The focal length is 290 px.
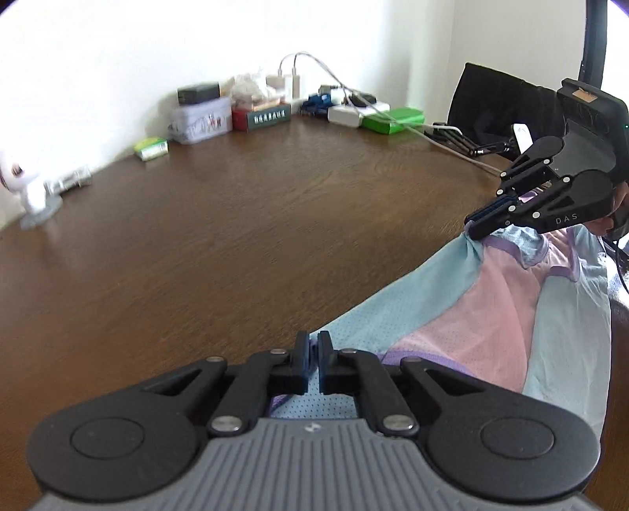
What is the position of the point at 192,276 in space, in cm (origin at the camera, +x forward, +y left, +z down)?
(22.9, 10.2, 1.1)

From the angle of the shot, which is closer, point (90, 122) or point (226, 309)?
point (226, 309)

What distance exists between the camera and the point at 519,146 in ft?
1.083

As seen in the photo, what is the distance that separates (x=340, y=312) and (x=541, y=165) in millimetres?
228

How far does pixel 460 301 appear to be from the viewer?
19.3 cm

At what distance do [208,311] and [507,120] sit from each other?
37.80 inches

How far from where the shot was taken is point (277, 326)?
0.199 m

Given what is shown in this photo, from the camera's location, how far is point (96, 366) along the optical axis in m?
0.160

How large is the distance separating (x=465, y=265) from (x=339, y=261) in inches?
4.27

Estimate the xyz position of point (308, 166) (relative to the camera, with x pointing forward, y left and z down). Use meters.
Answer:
(0.378, 0.010, -0.129)

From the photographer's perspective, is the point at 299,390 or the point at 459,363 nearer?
the point at 299,390

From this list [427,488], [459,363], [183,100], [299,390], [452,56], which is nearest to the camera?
[427,488]

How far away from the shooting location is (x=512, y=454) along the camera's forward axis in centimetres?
4.2

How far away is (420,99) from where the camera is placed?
0.978 meters

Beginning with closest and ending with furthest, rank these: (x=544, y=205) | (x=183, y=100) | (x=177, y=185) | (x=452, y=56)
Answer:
1. (x=544, y=205)
2. (x=177, y=185)
3. (x=183, y=100)
4. (x=452, y=56)

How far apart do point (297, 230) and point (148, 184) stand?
239 millimetres

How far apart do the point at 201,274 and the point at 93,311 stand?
4.17 inches

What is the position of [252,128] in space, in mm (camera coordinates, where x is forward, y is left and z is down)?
(488, 116, -248)

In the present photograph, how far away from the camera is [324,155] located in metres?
0.407

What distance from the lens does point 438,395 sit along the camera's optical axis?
0.067 metres

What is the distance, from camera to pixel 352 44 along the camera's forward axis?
63.8 centimetres

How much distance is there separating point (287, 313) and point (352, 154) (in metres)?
0.298

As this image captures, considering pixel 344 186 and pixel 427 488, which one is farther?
pixel 344 186
